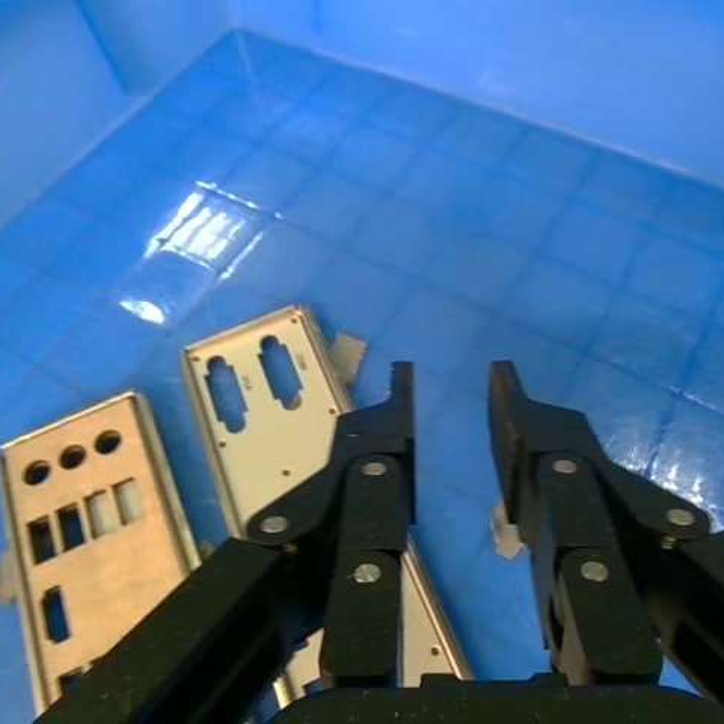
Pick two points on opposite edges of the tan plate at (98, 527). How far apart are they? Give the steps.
Real size ≈ 4.8 cm
Edge pixels: (17, 563), (190, 534)
Size in pixels = √((190 - 17)² + (563 - 534)²) = 175 px
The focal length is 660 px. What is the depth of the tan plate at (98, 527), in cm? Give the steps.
Distance from the camera = focal length × real size / size in pixels = 660 × 4.8 / 175 = 18.1 cm
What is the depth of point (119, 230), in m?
0.255
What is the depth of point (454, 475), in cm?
19.9
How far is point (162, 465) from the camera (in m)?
0.200
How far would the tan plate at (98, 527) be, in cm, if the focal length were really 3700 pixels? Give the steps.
Distance from the camera = focal length × real size / size in pixels = 3700 × 4.8 / 175 = 101.5 cm
